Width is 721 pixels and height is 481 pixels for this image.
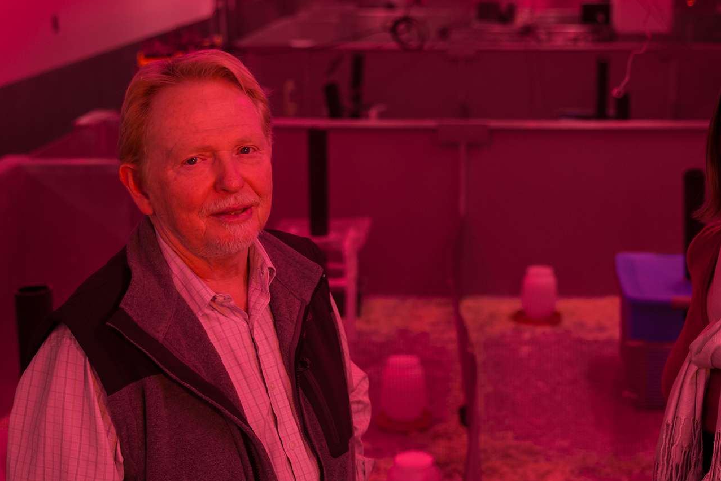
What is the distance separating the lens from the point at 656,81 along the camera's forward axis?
19.0ft

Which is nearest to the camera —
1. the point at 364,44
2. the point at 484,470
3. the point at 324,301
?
the point at 324,301

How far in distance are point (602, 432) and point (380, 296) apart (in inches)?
61.0

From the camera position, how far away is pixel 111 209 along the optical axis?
11.2ft

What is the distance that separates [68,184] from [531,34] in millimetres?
4601

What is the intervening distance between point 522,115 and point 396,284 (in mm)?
2203

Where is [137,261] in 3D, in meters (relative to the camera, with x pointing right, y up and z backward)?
(-0.21, -0.02, -0.97)

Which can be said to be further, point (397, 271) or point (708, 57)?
point (708, 57)

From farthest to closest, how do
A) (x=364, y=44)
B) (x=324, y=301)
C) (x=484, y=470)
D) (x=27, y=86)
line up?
(x=364, y=44), (x=27, y=86), (x=484, y=470), (x=324, y=301)

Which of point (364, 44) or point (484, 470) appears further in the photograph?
point (364, 44)

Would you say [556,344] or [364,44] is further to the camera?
[364,44]

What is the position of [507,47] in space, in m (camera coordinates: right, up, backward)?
(0.90, 1.18, -5.95)

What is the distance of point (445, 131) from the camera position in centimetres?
394

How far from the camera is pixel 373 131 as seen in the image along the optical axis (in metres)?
4.01

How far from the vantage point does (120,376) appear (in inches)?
35.3

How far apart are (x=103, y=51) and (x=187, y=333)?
6.08 metres

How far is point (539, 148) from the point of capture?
3.94m

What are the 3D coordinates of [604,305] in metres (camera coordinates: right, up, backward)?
(1.01, -0.27, -3.96)

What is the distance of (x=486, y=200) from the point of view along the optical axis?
3.99m

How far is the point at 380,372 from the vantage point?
3312 mm

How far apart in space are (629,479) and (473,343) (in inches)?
43.1

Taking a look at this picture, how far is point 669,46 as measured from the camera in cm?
565

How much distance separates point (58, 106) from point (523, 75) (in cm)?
271
